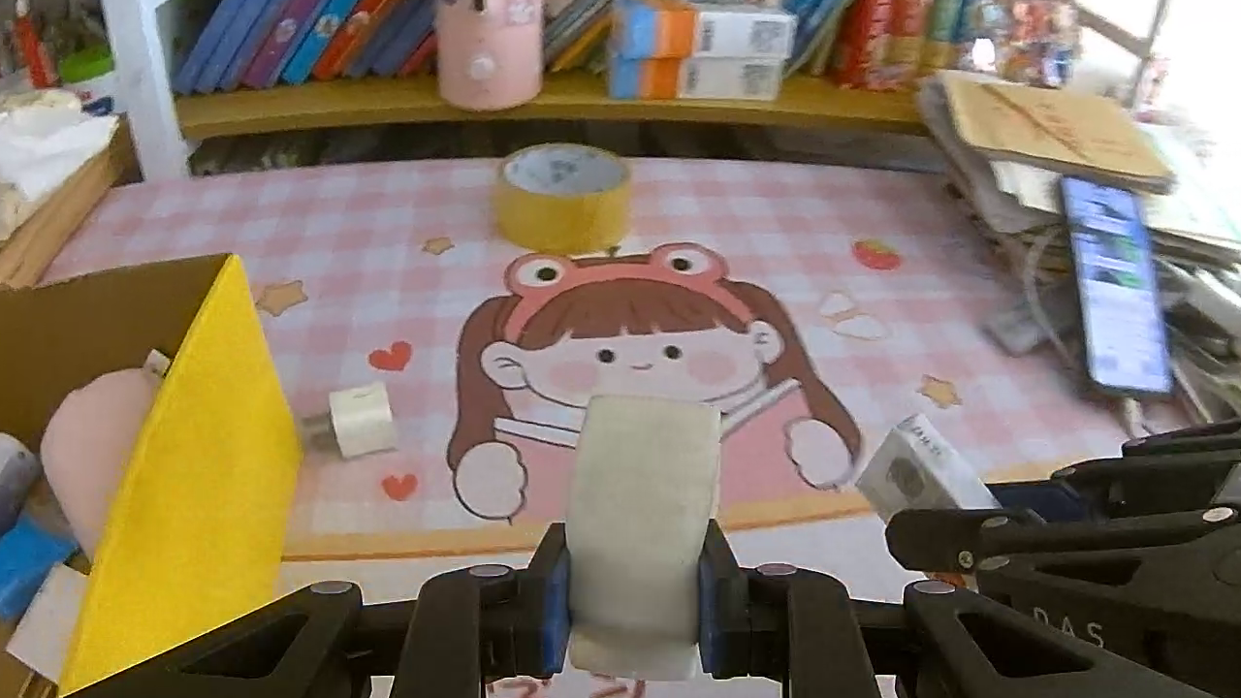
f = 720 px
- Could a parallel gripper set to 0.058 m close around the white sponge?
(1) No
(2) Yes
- (2)
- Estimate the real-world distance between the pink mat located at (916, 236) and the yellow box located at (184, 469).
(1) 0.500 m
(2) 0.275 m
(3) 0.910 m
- (1)
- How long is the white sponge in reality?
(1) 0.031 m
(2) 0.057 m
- (2)
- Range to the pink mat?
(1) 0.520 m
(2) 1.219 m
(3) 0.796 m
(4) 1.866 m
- (1)
